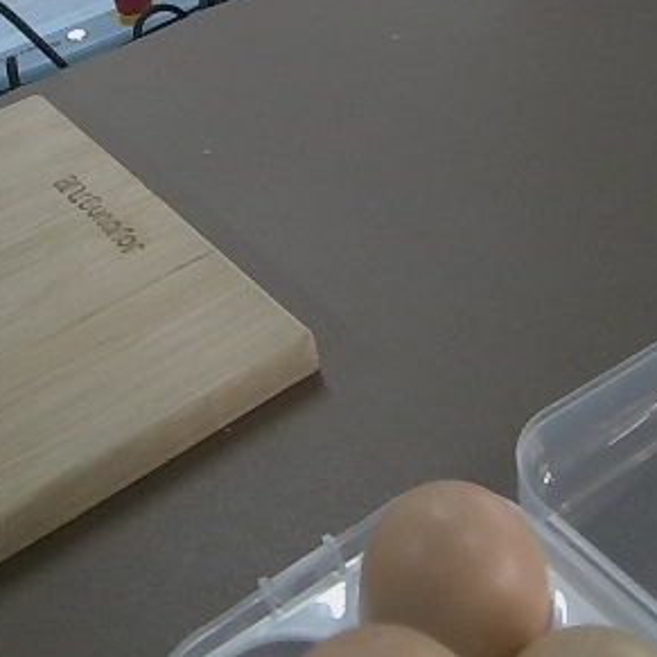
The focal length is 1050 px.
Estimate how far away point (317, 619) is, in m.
0.243
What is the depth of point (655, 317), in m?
0.352
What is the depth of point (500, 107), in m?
0.476
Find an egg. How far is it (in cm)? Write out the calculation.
Location: (452, 570)
Edges: (374, 530), (549, 618)
Apparent span = √((549 − 374)² + (618 − 530)²) = 196 px
True span ≈ 4.2 cm
Depth = focal length × true span / apparent span = 1050 × 4.2 / 196 = 22.5 cm
